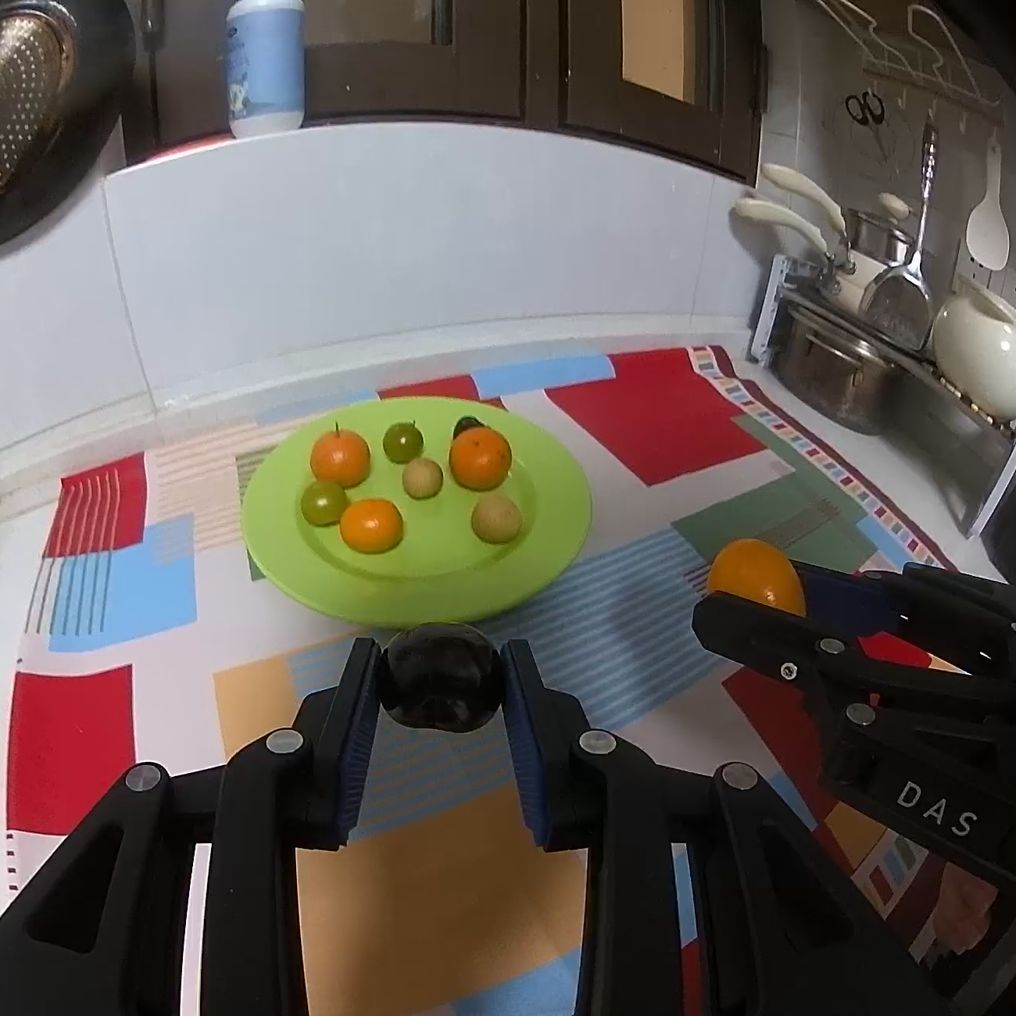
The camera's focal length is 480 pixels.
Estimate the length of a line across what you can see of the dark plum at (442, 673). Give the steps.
True size ~ 2.6 cm
Endpoints: (442, 624), (442, 731)
Size in the image = 731 - 624 = 107 px
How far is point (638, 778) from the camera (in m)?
0.07
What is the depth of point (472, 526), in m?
0.27
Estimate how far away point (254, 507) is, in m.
0.28
